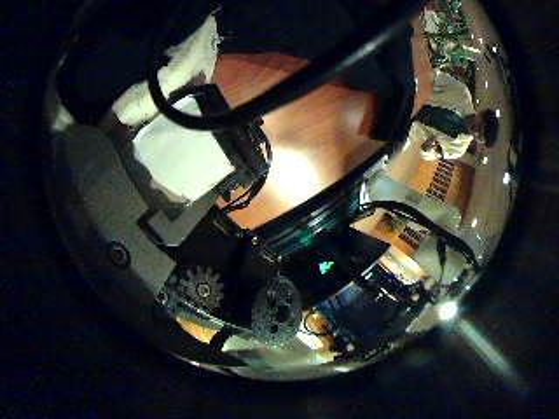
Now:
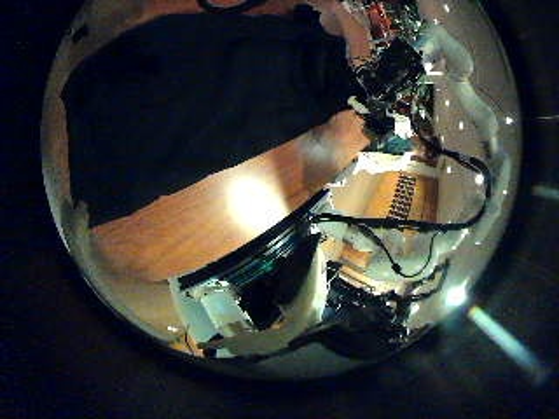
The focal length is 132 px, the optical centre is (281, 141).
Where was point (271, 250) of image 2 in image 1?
[313, 222]
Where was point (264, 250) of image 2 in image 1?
[306, 221]
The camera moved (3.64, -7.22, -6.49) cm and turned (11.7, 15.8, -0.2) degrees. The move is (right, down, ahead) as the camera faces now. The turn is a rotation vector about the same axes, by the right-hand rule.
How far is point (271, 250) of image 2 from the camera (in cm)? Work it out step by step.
Match in image 1: (313, 222)
Lens distortion: too large to triangulate
Estimated depth: about 31.8 cm
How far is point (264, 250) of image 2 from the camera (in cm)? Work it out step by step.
Match in image 1: (306, 221)
Lens distortion: too large to triangulate
Estimated depth: about 30.3 cm
